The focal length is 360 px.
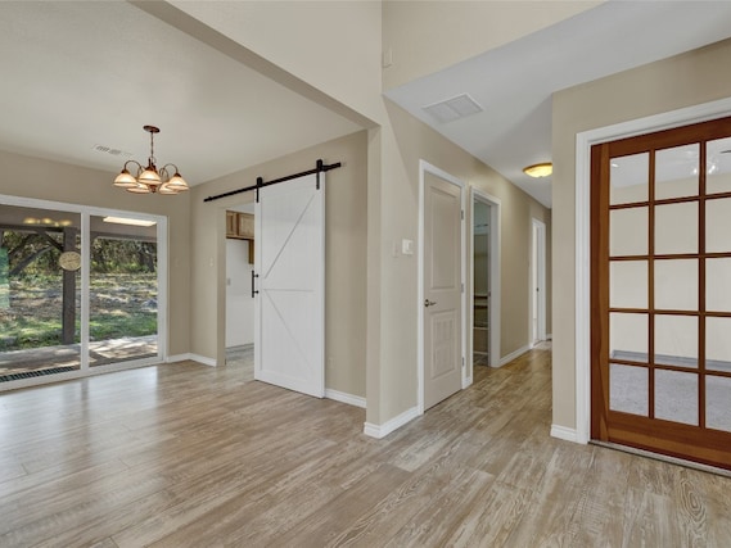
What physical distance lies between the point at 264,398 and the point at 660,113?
159 inches

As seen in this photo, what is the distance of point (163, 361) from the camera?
529 cm

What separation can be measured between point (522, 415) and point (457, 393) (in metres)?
0.75

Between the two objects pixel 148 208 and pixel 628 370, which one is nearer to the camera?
pixel 628 370

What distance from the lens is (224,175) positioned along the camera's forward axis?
4956mm

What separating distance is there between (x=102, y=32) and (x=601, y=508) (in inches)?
152

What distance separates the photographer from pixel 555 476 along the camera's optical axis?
7.11ft

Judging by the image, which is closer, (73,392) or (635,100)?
(635,100)

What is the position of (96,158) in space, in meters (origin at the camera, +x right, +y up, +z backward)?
(-3.21, 1.38, -4.28)

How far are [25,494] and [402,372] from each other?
250cm

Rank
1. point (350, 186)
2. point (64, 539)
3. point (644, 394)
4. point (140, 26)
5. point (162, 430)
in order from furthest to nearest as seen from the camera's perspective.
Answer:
point (350, 186) → point (162, 430) → point (644, 394) → point (140, 26) → point (64, 539)

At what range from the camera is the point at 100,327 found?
15.7ft

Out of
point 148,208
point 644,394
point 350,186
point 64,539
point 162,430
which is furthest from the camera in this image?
point 148,208

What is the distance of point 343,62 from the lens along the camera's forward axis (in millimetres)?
2435

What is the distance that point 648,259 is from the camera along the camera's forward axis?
2412 mm

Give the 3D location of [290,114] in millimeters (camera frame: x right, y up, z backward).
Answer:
(-654, 1397, -3125)

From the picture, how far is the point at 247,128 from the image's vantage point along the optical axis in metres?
3.44

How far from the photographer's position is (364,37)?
8.65 ft

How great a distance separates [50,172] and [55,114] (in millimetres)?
1652

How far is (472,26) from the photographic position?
2.31 meters

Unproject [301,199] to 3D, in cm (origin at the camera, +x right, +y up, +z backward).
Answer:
(-70, 81, -389)

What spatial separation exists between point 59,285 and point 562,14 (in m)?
5.74
